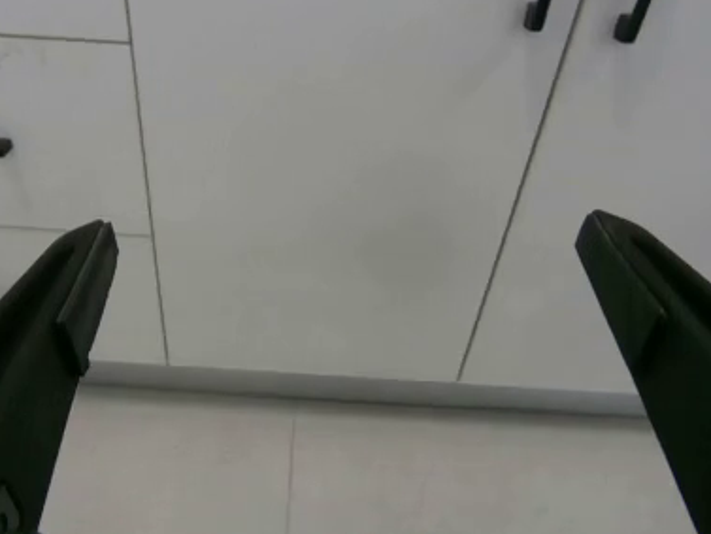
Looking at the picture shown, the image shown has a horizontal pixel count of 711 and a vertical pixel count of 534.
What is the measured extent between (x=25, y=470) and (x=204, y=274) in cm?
62.4

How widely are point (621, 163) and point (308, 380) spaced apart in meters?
0.472

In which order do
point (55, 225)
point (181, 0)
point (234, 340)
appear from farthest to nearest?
point (234, 340) > point (55, 225) > point (181, 0)

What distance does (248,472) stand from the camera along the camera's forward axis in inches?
31.24

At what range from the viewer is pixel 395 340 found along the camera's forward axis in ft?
2.521

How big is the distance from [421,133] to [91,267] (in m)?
0.517

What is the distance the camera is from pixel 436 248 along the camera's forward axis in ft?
2.242

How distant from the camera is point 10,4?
518 mm

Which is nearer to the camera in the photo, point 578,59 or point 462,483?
point 578,59

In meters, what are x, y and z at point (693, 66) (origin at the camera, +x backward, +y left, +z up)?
(-0.568, -0.295, 0.175)

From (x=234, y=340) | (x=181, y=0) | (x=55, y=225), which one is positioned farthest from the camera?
(x=234, y=340)

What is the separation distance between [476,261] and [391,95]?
219 millimetres

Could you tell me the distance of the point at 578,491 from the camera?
0.842 m

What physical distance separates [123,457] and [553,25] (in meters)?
0.700

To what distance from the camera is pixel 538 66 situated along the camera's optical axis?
56.6 cm

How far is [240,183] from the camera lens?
0.628 meters

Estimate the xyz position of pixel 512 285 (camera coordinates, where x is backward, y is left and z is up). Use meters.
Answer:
(-0.714, -0.175, -0.022)

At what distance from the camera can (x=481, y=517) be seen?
79.5 cm

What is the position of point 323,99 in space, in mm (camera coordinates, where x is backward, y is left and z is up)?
(-576, 31, 155)

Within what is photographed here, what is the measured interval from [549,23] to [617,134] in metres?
0.131

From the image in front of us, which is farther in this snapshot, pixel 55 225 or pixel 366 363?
pixel 366 363

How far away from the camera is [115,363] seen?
79.0 cm
